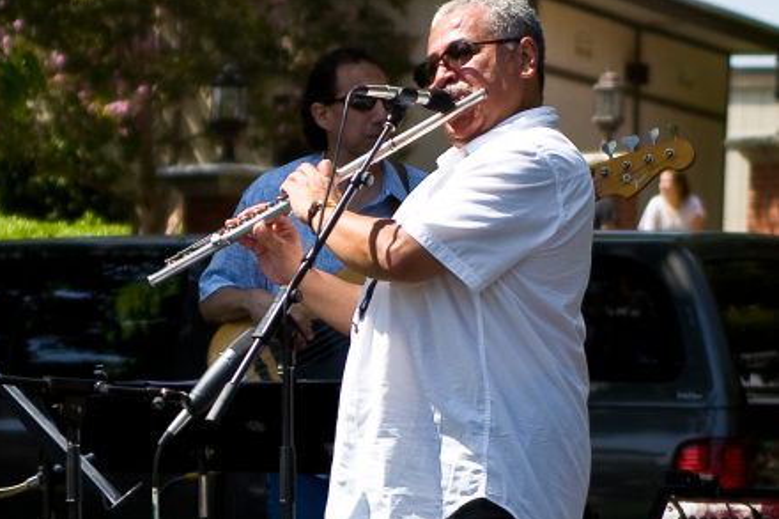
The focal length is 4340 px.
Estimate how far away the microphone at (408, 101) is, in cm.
751.4
